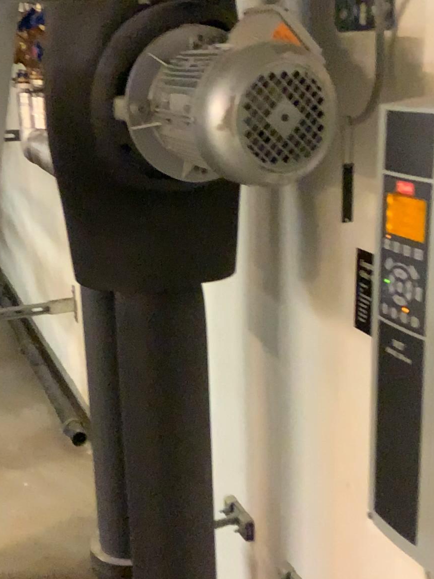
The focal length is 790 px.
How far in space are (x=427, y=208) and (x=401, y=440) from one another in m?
0.23

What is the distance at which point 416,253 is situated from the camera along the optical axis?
67 cm

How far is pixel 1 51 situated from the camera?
1.79 m

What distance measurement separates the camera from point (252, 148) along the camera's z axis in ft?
2.75

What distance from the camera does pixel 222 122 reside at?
812 mm

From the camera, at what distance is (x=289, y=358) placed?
4.92 feet

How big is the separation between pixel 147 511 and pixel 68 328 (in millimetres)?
2183

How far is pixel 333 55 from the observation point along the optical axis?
1183 mm

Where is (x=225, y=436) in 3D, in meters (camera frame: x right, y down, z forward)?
(0.02, 0.34, 1.86)

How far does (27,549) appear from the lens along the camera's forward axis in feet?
8.46

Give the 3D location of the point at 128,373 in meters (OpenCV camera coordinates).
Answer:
(-0.15, 0.14, 1.30)

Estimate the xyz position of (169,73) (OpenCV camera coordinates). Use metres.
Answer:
(-0.06, -0.26, 0.95)

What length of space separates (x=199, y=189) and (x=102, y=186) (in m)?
0.14

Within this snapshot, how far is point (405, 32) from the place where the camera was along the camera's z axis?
40.3 inches

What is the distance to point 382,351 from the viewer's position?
2.39 ft
